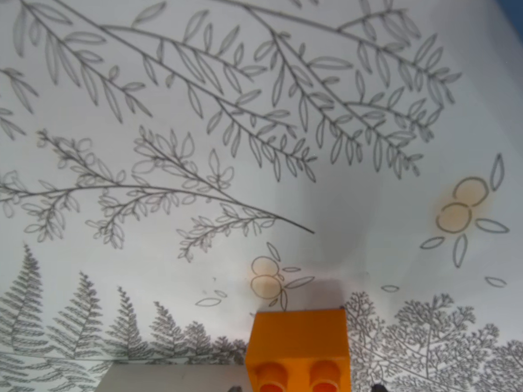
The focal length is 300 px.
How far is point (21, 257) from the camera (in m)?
0.098
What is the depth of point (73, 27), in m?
0.067
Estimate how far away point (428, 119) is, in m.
0.073
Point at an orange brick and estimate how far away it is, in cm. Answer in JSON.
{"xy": [297, 356], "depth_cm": 8.9}
